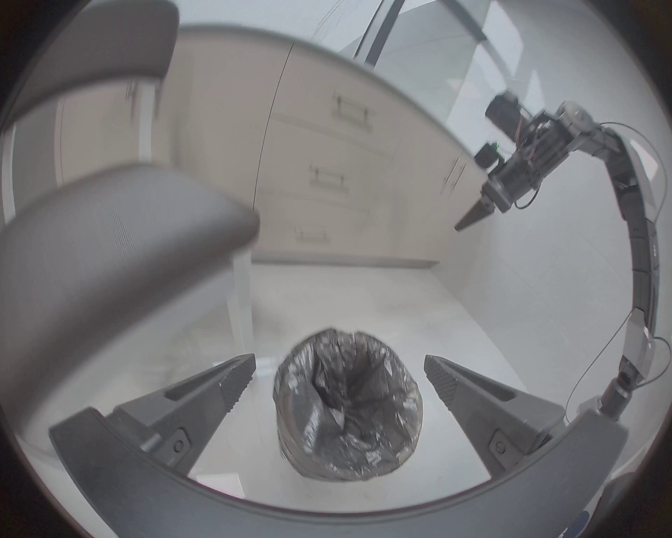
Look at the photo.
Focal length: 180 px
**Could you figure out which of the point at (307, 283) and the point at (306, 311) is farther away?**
The point at (307, 283).

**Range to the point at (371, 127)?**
Around 0.499 m.

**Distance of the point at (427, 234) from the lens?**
Around 0.972 m.

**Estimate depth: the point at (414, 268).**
Around 1.260 m.

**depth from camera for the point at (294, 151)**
Around 0.481 m.

